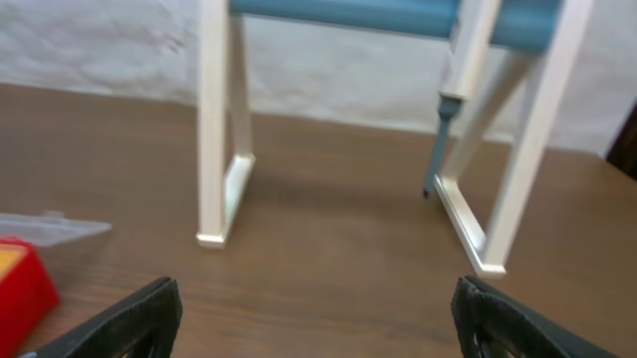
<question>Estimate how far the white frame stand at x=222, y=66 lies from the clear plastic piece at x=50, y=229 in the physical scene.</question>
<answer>23.3 cm</answer>
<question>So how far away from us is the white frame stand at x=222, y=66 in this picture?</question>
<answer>26.3 cm</answer>
